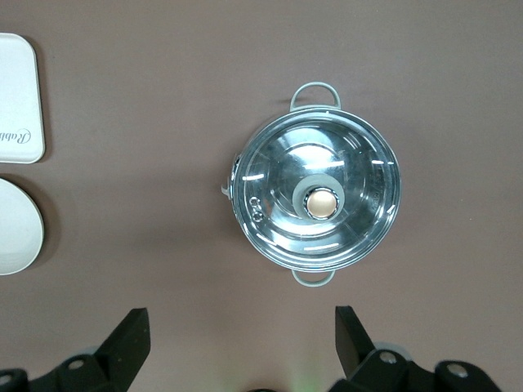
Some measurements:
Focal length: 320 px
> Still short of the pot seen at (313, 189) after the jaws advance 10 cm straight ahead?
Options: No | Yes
Yes
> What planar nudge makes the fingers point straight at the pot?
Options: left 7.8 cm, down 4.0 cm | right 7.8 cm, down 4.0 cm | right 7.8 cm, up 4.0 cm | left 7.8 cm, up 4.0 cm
right 7.8 cm, up 4.0 cm
